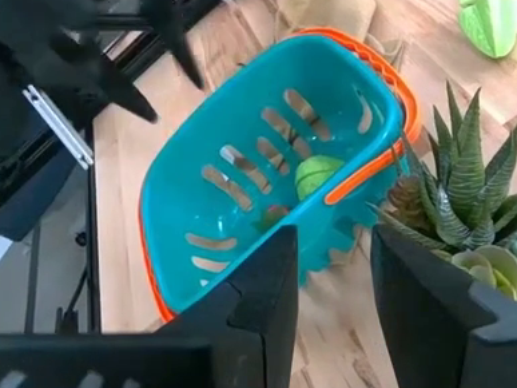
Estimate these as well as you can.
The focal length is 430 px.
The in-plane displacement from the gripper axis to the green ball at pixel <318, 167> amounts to 0.2 inches right and 2.6 inches down.
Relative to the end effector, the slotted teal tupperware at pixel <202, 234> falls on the left.
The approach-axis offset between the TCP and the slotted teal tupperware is 10.3 inches.
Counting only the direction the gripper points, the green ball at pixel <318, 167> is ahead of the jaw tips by 9.1 inches.
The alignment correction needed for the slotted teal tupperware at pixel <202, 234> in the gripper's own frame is 3.9 inches left and 5.7 inches down.
